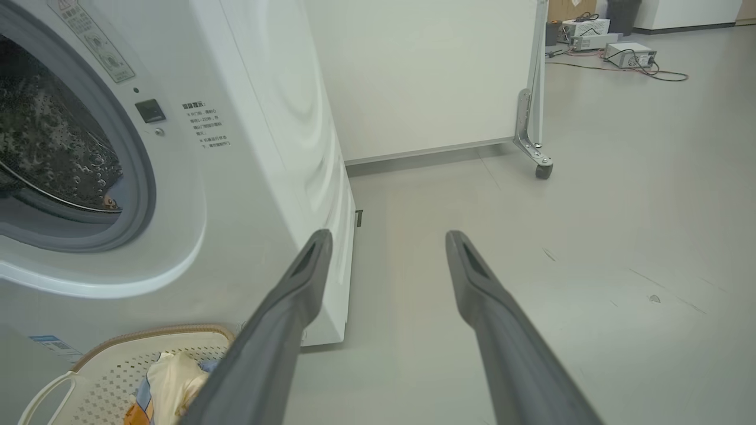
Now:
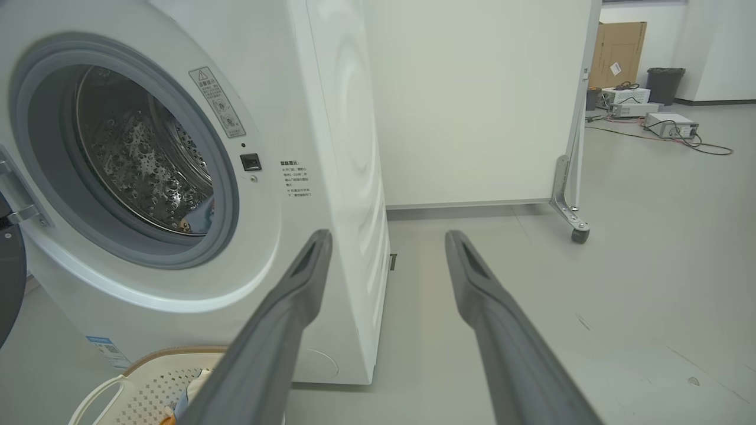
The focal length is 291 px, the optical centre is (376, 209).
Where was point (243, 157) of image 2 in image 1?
[140, 106]
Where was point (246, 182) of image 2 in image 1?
[152, 137]
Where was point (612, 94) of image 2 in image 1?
[572, 27]
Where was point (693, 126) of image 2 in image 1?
[651, 54]
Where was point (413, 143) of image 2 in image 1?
[367, 89]
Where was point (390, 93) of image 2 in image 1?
[335, 32]
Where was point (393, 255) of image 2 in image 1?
[359, 211]
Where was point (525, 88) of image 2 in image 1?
[482, 16]
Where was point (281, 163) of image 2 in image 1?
[184, 106]
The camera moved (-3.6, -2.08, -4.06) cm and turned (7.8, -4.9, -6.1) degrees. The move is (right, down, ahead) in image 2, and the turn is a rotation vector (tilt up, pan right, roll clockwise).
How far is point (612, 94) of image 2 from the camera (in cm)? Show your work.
Match in image 1: (572, 27)
Lens distortion: too large to triangulate
Estimated depth ≈ 217.4 cm
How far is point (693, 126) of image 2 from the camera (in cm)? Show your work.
Match in image 1: (651, 54)
Lens distortion: too large to triangulate
Estimated depth ≈ 149.9 cm
